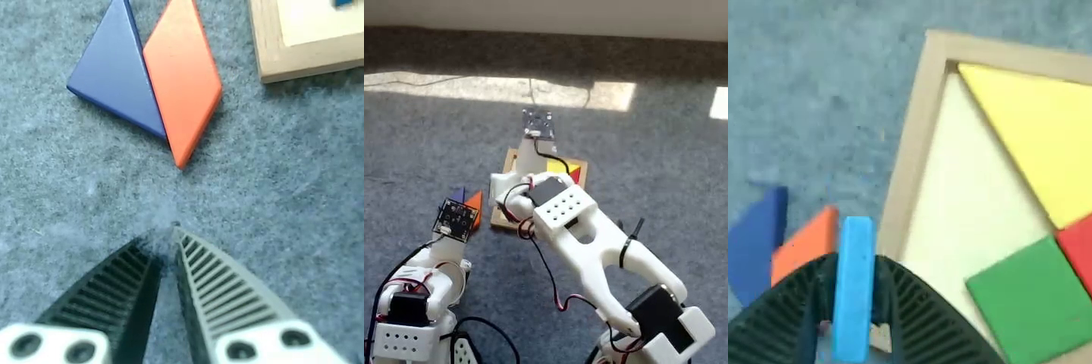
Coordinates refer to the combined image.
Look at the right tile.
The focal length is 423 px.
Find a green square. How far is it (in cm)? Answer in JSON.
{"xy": [1036, 303], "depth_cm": 14.9}
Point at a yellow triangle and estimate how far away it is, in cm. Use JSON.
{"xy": [1076, 138], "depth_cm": 14.7}
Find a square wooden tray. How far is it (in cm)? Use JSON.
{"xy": [912, 138], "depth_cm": 16.7}
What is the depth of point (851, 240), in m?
0.114
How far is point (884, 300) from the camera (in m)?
0.112
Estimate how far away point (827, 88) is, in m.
0.188
